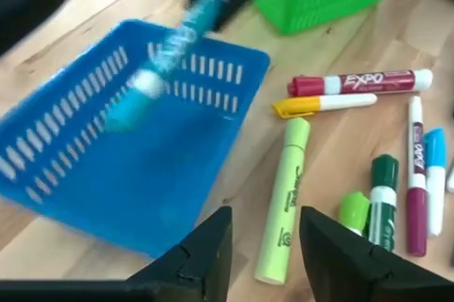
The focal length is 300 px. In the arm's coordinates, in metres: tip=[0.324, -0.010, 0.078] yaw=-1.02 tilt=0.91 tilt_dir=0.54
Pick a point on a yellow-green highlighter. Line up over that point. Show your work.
Yellow-green highlighter: at (280, 218)
Where the gripper would land: (256, 272)
Gap right in the picture ≈ 0.015 m
Gap up in the picture ≈ 0.032 m
Picture right, in the arm's axes = (cos(yaw), sin(yaw)) = (cos(-1.02), sin(-1.02)) = (0.523, -0.852)
Picture up, in the arm's axes = (-sin(yaw), cos(yaw)) = (0.852, 0.523)
Move = gap right × picture right + gap up × picture up = 0.015 × (0.523, -0.852) + 0.032 × (0.852, 0.523) = (0.035, 0.004) m
Target = tip + move = (0.324, -0.010) + (0.035, 0.004) = (0.359, -0.006) m
Distance to move = √(0.035² + 0.004²) = 0.035 m
Already lined up (within 0.02 m)? 0.035 ≥ 0.02, so no
